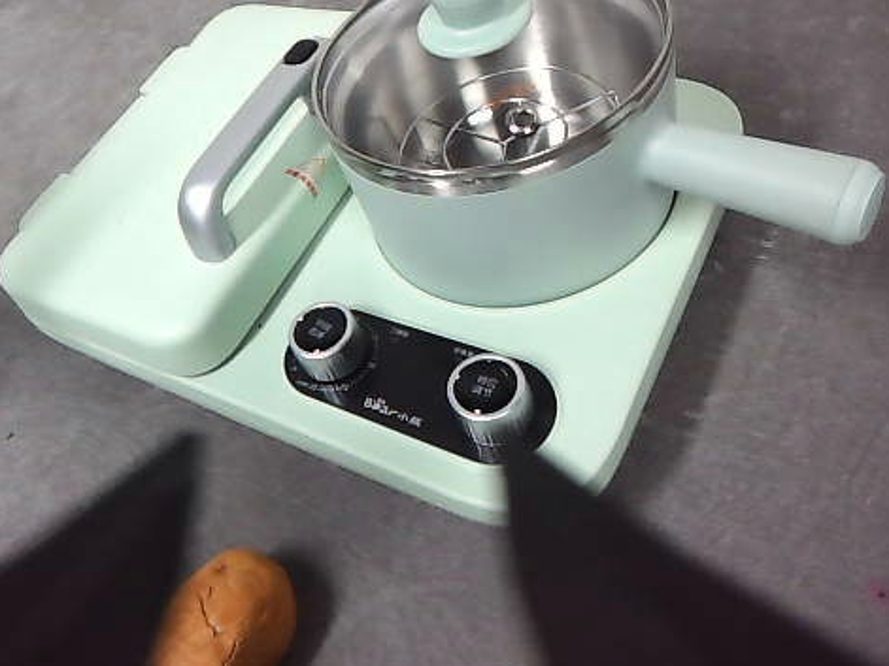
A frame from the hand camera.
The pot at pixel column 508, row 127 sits 28.2 centimeters from the gripper's fingertips.
